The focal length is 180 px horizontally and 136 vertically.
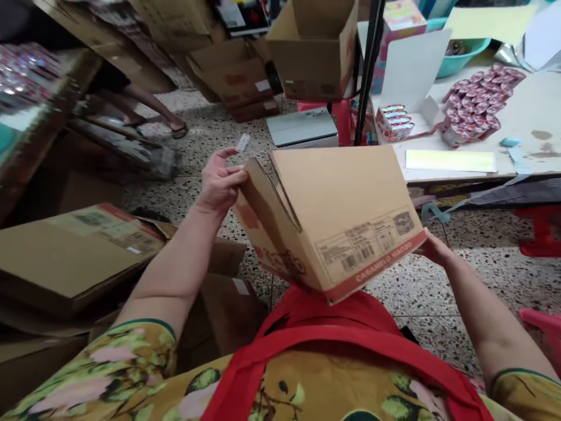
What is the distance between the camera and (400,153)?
56.8cm

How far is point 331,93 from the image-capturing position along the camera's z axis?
88.0 centimetres

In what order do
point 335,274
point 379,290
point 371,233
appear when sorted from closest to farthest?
point 335,274
point 371,233
point 379,290

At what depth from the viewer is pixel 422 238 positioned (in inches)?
14.61

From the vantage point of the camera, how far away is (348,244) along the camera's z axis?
29.1 centimetres

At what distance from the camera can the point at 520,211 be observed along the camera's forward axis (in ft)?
2.50

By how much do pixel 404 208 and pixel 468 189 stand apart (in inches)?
22.07

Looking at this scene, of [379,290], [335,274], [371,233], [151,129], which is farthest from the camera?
[151,129]

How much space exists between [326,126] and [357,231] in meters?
0.82

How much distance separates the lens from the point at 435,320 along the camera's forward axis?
0.85 metres

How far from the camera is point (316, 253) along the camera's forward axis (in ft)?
0.88

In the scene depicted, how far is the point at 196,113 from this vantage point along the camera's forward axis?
182.3 cm

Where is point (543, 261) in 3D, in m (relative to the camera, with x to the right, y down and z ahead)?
(1.546, 0.410, 0.728)

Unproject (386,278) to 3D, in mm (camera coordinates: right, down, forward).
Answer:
(643, 557, 998)

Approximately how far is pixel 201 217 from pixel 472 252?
1460 millimetres

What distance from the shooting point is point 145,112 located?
6.055 feet

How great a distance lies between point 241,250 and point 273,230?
1.00 metres

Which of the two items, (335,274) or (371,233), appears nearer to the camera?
(335,274)

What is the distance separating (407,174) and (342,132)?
828mm

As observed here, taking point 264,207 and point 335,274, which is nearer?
point 335,274

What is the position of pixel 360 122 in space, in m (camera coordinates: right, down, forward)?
(0.418, -0.614, 0.891)

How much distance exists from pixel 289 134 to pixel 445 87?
70.9cm
